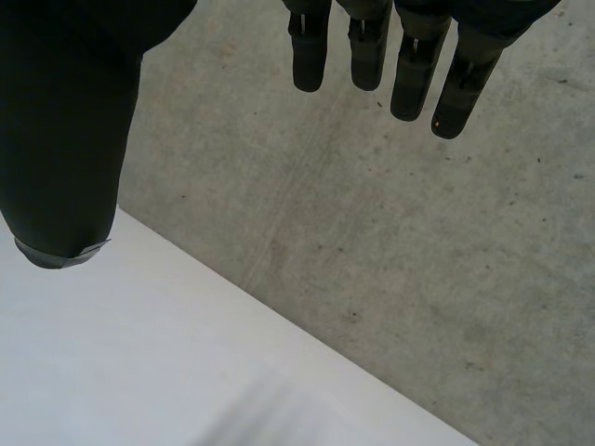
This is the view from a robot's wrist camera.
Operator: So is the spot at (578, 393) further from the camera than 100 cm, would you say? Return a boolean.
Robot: false
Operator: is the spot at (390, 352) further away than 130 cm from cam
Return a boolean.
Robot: false
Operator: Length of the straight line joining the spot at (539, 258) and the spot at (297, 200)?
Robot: 40.7 cm
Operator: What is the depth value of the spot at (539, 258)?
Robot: 56.3 cm
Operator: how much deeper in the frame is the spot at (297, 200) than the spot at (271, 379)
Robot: 19.7 cm
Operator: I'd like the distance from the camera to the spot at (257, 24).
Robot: 71.2 cm
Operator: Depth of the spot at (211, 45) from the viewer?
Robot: 74.6 cm
